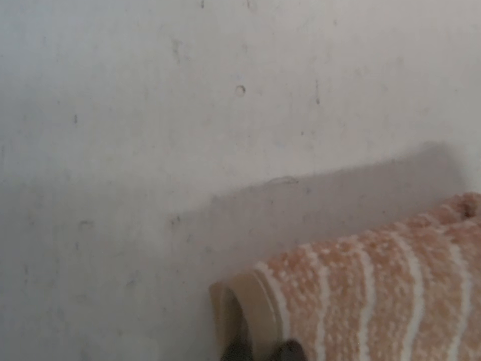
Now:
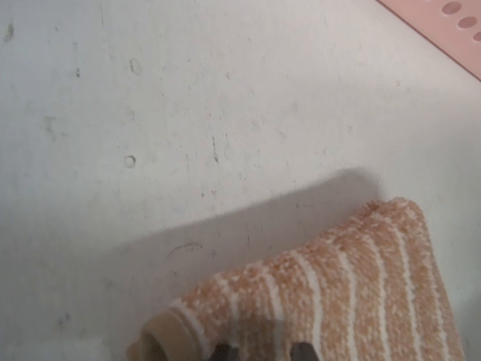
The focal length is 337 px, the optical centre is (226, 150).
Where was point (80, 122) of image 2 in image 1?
[201, 49]
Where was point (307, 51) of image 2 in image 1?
[418, 6]
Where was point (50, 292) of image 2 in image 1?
[168, 192]
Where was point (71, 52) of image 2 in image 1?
out of view
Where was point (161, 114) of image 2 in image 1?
[271, 51]
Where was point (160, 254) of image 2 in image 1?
[261, 180]
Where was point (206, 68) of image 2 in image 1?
[315, 12]
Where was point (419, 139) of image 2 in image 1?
out of view
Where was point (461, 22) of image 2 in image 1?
out of view
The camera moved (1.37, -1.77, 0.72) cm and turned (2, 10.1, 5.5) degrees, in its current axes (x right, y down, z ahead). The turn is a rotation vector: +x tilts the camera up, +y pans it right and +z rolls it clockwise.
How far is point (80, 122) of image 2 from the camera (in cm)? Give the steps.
Same point in image 1: (201, 49)
Lens distortion: small, but non-square pixels can throw off triangulation
Estimated depth ≈ 10.2 cm
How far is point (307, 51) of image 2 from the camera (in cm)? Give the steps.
Same point in image 1: (418, 6)
Lens distortion: small, but non-square pixels can throw off triangulation
Estimated depth ≈ 15.4 cm
